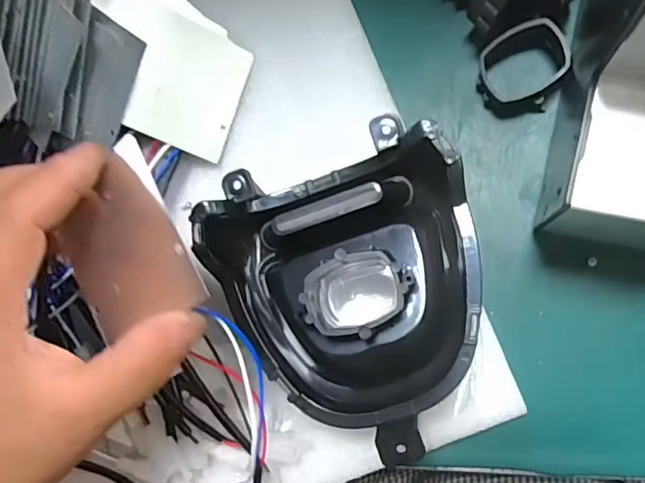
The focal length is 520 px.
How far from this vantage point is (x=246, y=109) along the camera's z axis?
32.0cm

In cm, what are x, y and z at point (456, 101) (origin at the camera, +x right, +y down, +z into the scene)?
(8.0, -8.1, 30.2)

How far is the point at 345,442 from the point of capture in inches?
11.28

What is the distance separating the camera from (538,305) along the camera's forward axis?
27.7 centimetres

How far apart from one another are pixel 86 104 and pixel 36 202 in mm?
103

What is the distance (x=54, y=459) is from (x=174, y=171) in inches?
6.53

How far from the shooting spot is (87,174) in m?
0.21

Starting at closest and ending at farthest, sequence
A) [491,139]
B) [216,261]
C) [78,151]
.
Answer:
[78,151]
[216,261]
[491,139]

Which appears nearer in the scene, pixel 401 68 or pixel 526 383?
pixel 526 383

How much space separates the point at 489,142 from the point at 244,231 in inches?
5.81

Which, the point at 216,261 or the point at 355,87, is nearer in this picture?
the point at 216,261

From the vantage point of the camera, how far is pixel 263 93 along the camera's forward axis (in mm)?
320

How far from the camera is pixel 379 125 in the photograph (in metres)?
0.25

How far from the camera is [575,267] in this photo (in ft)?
0.90

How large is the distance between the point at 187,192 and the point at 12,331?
0.14 m

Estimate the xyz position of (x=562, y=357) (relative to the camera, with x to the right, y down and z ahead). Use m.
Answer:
(0.135, 0.065, 0.271)

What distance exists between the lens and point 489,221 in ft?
0.95

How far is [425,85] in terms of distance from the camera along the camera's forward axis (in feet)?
1.00

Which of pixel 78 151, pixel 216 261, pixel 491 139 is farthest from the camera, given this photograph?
pixel 491 139

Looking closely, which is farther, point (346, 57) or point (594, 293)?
point (346, 57)

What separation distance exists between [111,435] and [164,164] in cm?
15.2

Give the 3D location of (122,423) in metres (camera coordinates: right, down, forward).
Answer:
(-0.109, 0.101, 0.292)

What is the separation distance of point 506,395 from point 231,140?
216 mm
